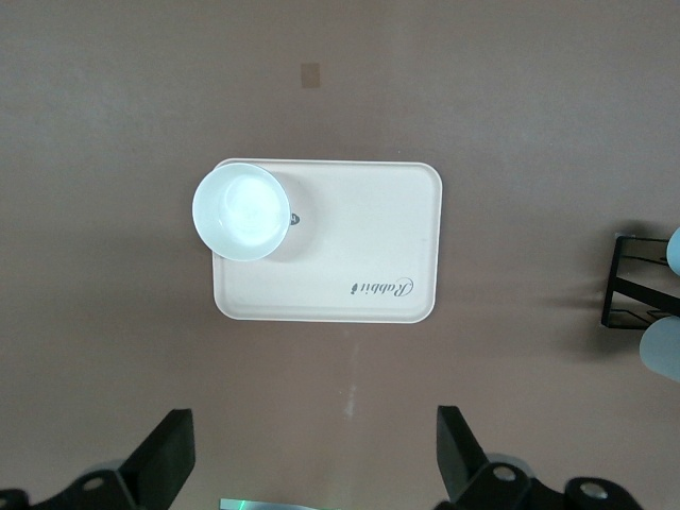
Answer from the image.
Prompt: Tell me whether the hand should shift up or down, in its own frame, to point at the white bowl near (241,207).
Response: up

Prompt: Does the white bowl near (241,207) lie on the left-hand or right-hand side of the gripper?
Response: left

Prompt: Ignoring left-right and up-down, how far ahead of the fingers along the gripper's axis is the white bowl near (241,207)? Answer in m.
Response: 0.384 meters

